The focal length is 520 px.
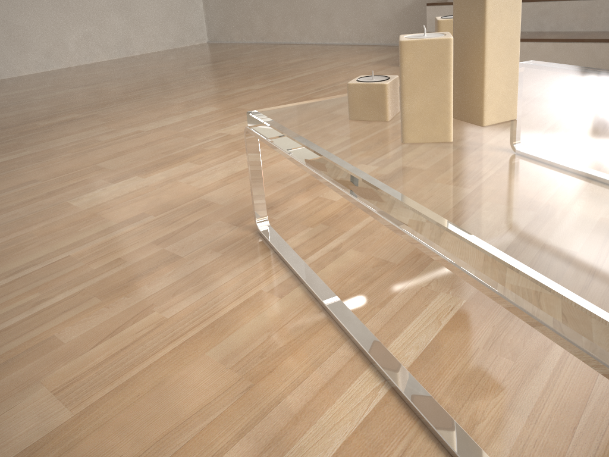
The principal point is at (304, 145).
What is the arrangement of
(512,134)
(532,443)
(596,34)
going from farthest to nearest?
(596,34) → (512,134) → (532,443)

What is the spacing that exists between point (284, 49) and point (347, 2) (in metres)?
0.56

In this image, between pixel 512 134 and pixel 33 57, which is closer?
pixel 512 134

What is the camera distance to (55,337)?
0.77 metres

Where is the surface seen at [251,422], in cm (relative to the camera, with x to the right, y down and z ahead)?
(-6, 31, 59)

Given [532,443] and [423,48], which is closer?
[532,443]

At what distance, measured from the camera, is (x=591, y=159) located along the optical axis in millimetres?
588

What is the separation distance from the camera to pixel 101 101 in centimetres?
249

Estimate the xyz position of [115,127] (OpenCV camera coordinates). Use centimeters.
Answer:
(-72, -7, 197)

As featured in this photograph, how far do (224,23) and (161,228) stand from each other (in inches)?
148

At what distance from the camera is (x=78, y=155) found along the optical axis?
166 cm

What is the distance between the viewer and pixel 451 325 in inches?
28.3

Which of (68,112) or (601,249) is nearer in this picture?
(601,249)

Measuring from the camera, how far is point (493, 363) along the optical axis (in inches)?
25.3

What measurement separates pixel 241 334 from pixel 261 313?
0.05 m

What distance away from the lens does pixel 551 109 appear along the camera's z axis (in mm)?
795

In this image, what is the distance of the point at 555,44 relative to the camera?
220 centimetres

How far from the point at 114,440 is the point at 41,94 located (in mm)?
2602

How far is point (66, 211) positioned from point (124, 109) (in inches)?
43.7

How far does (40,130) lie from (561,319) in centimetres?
207

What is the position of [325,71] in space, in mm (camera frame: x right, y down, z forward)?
(109, -391, 2771)

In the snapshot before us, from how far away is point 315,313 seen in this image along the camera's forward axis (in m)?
0.77

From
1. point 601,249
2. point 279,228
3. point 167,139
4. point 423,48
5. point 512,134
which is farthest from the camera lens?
point 167,139
